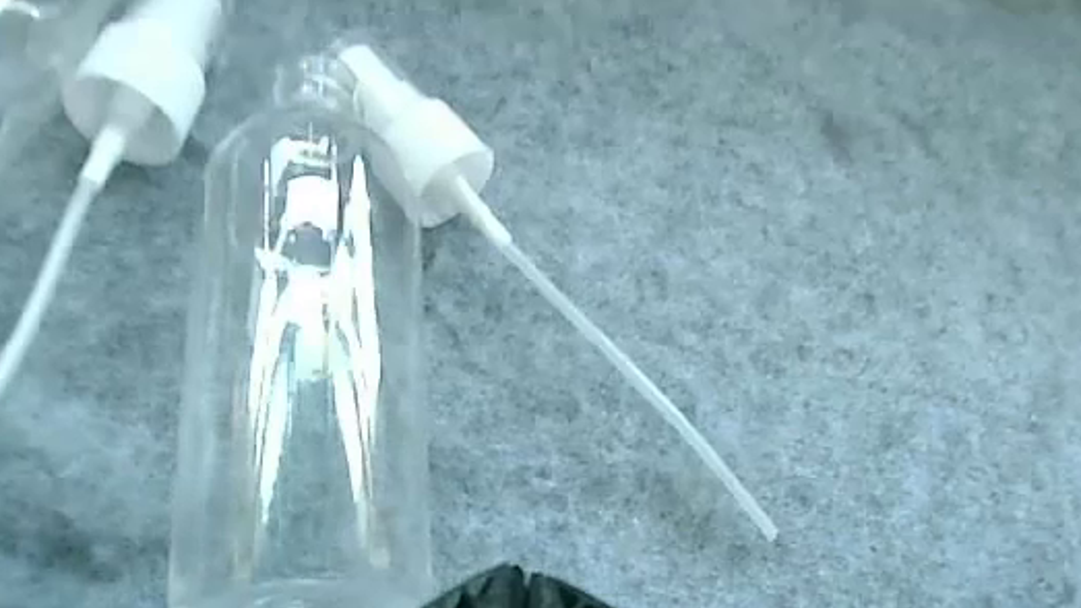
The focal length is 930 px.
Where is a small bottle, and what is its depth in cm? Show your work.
Location: (300, 489)
Edge pixels: (187, 342), (420, 342)
Apparent span = 420 − 187 = 233 px
Actual span ≈ 4.6 cm
Distance = focal length × actual span ÷ apparent span = 930 × 4.6 ÷ 233 = 18.4 cm
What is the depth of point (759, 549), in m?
0.212
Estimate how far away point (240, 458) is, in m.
0.178
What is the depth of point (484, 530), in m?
0.190
